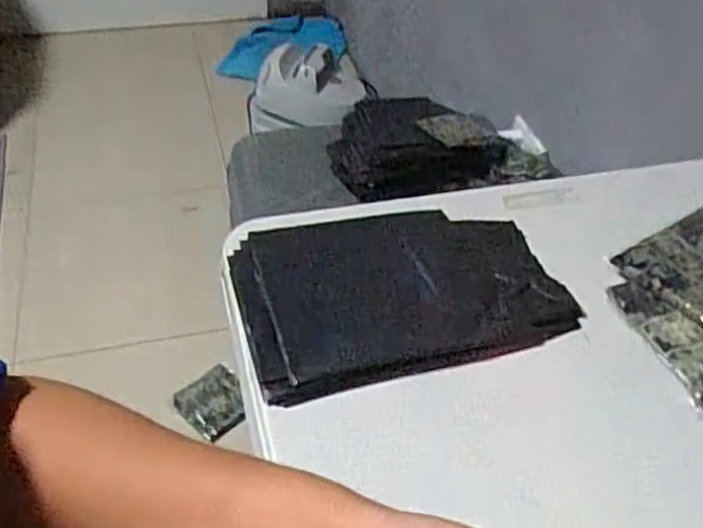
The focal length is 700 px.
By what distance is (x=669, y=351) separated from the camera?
51.6cm

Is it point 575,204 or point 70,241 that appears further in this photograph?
point 70,241

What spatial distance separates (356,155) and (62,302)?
1034 millimetres

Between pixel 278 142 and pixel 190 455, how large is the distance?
1005 millimetres

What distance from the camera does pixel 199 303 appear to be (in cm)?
191.1

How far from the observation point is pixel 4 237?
6.163 ft

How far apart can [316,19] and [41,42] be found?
3.078 feet

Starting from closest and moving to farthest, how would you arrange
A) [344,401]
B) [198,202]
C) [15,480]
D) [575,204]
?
[15,480], [344,401], [575,204], [198,202]

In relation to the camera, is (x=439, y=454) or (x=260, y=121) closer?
(x=439, y=454)

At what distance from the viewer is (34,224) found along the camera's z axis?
190.9cm

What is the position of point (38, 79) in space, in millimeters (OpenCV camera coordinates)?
(-1007, -594, 2260)

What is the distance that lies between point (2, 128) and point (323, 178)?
1.23m

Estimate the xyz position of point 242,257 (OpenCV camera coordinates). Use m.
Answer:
(-0.088, -0.005, 0.570)

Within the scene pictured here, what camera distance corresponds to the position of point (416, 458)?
513mm

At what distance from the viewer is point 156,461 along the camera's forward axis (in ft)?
1.24

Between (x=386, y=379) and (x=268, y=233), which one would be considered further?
(x=268, y=233)

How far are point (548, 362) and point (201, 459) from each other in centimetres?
27.1

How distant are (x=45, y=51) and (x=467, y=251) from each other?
215.6cm

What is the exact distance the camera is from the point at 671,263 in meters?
0.57

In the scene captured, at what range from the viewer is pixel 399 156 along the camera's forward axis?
4.077ft

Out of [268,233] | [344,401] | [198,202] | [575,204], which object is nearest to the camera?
[344,401]

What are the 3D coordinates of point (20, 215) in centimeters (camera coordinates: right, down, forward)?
(-89.9, -13.0, 190.8)

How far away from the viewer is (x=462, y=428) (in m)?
0.51
